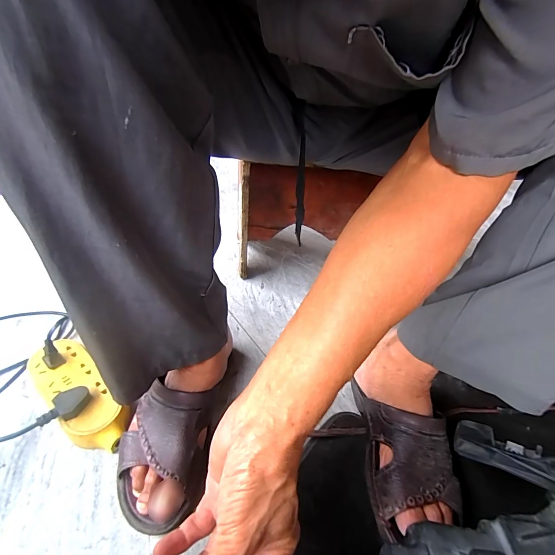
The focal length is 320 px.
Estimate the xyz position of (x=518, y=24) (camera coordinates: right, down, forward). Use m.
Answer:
(0.125, -0.131, 0.169)

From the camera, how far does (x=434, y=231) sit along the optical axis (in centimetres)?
23.6

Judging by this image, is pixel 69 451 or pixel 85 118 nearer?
pixel 85 118

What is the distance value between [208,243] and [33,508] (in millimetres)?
345

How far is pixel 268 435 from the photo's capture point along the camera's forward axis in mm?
217

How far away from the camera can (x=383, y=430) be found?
14.94 inches

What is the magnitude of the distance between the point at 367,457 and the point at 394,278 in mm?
267

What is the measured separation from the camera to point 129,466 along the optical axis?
355 millimetres

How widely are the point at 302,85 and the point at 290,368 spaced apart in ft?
0.85

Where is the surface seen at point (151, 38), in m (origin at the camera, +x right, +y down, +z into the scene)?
(-0.070, -0.134, 0.181)

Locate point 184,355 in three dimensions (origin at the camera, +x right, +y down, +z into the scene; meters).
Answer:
(-0.106, 0.088, 0.367)

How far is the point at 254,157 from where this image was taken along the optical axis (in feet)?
1.35

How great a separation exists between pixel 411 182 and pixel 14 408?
541 mm

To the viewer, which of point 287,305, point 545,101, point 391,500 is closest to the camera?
point 545,101

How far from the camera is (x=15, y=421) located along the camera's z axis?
41.2cm

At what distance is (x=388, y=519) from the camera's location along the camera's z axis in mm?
324

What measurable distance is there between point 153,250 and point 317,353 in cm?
15.9

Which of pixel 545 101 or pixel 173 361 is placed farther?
pixel 173 361

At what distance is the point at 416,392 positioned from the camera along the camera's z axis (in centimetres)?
38.3

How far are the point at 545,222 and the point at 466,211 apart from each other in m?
0.11

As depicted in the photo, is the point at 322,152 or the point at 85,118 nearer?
the point at 85,118

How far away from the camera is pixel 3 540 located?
325mm

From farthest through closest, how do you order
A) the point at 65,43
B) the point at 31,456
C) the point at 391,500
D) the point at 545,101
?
the point at 31,456 > the point at 391,500 > the point at 545,101 > the point at 65,43
